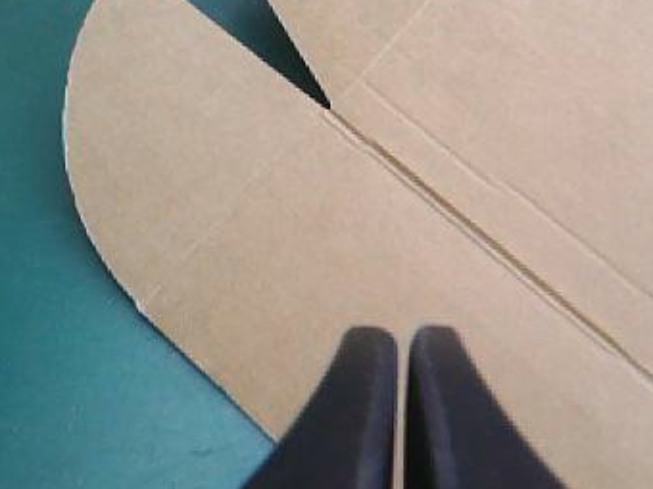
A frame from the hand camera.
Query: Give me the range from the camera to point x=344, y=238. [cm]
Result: 34.4 cm
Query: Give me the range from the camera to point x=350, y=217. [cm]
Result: 34.4 cm
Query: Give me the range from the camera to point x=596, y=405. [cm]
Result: 32.1 cm
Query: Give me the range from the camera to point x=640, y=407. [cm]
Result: 31.8 cm
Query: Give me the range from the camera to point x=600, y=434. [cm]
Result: 31.9 cm
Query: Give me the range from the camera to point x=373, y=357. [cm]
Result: 10.9 cm
